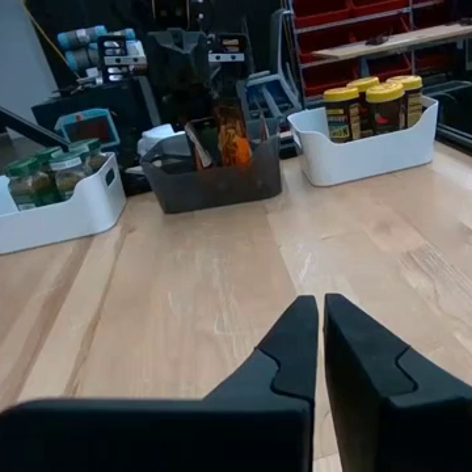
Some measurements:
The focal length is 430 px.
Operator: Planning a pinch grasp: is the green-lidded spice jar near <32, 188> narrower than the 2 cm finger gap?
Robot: no
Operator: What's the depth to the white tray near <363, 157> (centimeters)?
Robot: approximately 57.7 cm
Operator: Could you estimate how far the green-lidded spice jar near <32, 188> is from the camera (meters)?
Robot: approximately 0.581 m
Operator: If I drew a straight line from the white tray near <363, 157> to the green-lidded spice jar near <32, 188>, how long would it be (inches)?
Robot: approximately 17.9 in
